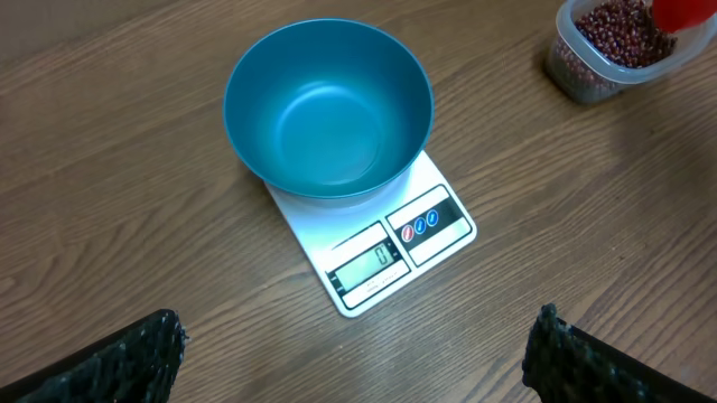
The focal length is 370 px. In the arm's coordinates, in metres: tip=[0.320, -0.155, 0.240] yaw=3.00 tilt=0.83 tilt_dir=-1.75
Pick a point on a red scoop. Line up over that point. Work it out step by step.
Red scoop: at (673, 21)
Spot straight below the gripper: (346, 341)
Gap right in the picture ≈ 0.306 m
Gap up in the picture ≈ 0.286 m
Picture right, in the arm's axes = (cos(yaw), sin(yaw)) = (cos(3.00), sin(3.00)) = (-0.990, 0.141)
Picture up, in the arm's axes = (-sin(yaw), cos(yaw)) = (-0.141, -0.990)
Move = gap right * picture right + gap up * picture up = 0.306 * (-0.990, 0.141) + 0.286 * (-0.141, -0.990) = (-0.343, -0.240) m
Goal = tip + move = (0.320, -0.155) + (-0.343, -0.240) = (-0.023, -0.395) m
Distance to move = sqrt((-0.343)^2 + (-0.240)^2) = 0.419 m
Lined up already (within 0.02 m)? 0.419 >= 0.02, so no
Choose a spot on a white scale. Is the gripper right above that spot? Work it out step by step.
White scale: at (376, 236)
Spot straight below the gripper: (346, 341)
Gap right in the picture ≈ 0.026 m
Gap up in the picture ≈ 0.092 m
Picture right, in the arm's axes = (cos(yaw), sin(yaw)) = (cos(3.00), sin(3.00)) = (-0.990, 0.141)
Picture up, in the arm's axes = (-sin(yaw), cos(yaw)) = (-0.141, -0.990)
Move = gap right * picture right + gap up * picture up = 0.026 * (-0.990, 0.141) + 0.092 * (-0.141, -0.990) = (-0.039, -0.087) m
Goal = tip + move = (0.320, -0.155) + (-0.039, -0.087) = (0.281, -0.242) m
Distance to move = sqrt((-0.039)^2 + (-0.087)^2) = 0.095 m
Lined up (within 0.02 m)? 0.095 >= 0.02, so no
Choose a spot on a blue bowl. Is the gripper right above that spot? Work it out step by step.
Blue bowl: at (329, 95)
Spot straight below the gripper: (346, 341)
Gap right in the picture ≈ -0.021 m
Gap up in the picture ≈ 0.228 m
Picture right, in the arm's axes = (cos(yaw), sin(yaw)) = (cos(3.00), sin(3.00)) = (-0.990, 0.141)
Picture up, in the arm's axes = (-sin(yaw), cos(yaw)) = (-0.141, -0.990)
Move = gap right * picture right + gap up * picture up = -0.021 * (-0.990, 0.141) + 0.228 * (-0.141, -0.990) = (-0.011, -0.229) m
Goal = tip + move = (0.320, -0.155) + (-0.011, -0.229) = (0.309, -0.384) m
Distance to move = sqrt((-0.011)^2 + (-0.229)^2) = 0.229 m
Lined up (within 0.02 m)? 0.229 >= 0.02, so no
